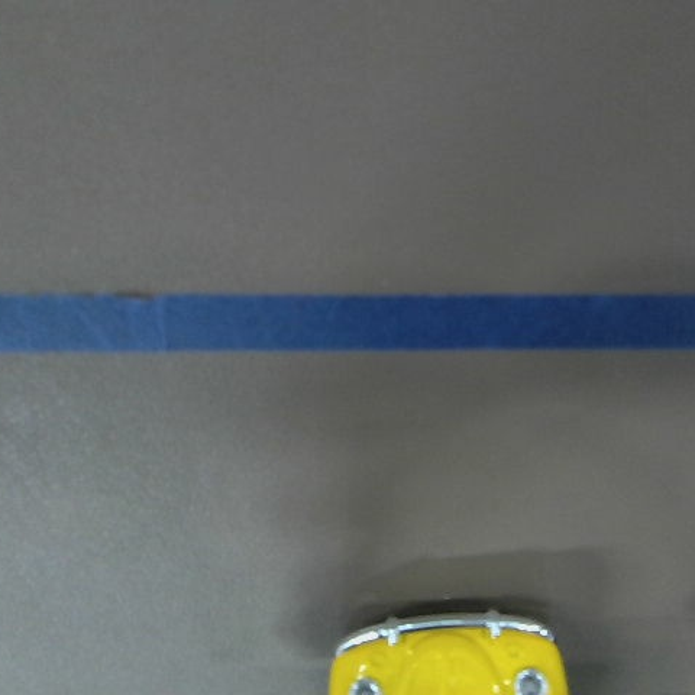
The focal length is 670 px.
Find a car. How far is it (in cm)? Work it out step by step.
Pixel: (491, 652)
Edges: (336, 653), (558, 653)
Size in pixels = 558 − 336 = 222 px
Real size ≈ 4.5 cm
Depth = focal length × real size / size in pixels = 670 × 4.5 / 222 = 13.6 cm
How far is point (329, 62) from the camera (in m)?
0.089
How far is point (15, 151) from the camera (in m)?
0.093
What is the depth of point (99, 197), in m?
0.097
